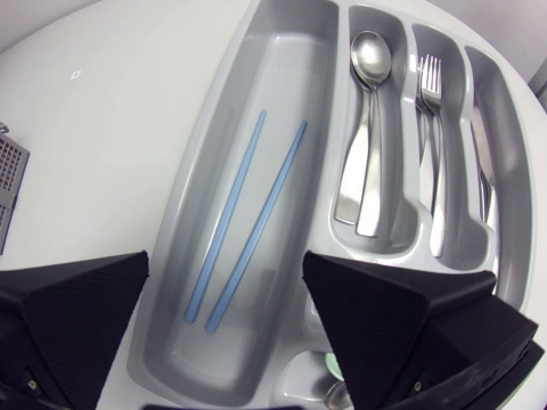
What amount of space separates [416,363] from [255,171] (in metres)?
0.173

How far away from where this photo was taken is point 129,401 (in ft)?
0.470

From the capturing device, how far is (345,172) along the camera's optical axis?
191mm

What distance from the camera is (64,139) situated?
0.219 metres

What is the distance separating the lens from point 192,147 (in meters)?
0.152

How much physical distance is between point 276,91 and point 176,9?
0.240 metres

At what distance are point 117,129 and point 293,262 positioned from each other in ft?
0.685

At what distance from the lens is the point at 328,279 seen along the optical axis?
0.088 metres

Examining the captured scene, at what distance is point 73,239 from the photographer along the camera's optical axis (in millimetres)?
184

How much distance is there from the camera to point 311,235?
5.41 inches

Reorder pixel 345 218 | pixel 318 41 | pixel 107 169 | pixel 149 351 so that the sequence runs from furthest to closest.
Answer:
pixel 318 41 → pixel 107 169 → pixel 345 218 → pixel 149 351

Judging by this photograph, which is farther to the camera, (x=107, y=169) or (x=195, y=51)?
(x=195, y=51)

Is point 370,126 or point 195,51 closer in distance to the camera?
point 370,126

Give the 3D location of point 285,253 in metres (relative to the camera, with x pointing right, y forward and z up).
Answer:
(0.009, 0.179, -0.034)

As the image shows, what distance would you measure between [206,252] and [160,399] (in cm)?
12.9

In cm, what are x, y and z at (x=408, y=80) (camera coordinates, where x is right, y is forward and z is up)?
(12.1, 18.3, 10.2)

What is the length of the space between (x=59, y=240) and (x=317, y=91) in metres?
0.283

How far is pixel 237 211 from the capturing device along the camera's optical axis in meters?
0.189

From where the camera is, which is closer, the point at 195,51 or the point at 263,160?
the point at 263,160

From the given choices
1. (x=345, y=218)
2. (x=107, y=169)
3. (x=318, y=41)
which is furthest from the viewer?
(x=318, y=41)

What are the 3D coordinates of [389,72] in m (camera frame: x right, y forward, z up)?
(0.119, 0.213, 0.125)

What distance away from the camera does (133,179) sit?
0.657 ft

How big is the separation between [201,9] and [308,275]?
14.32 inches
